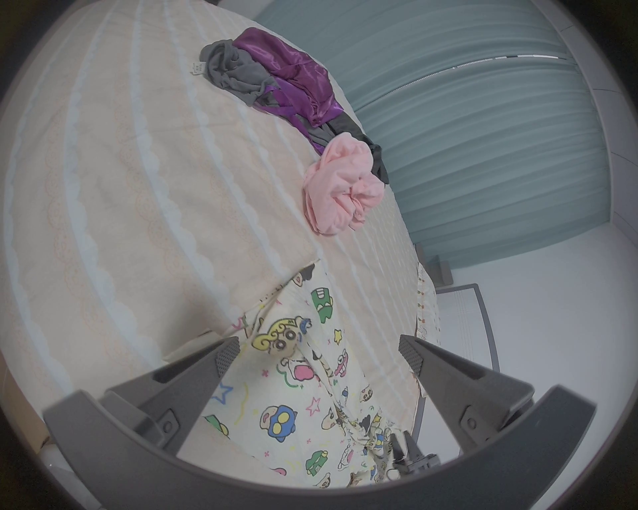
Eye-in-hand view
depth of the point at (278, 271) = 204 millimeters
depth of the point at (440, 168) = 1071 millimeters
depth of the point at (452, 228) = 1270 millimeters
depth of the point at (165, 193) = 119 millimeters
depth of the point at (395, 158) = 1180 millimeters
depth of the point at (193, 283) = 128 millimeters
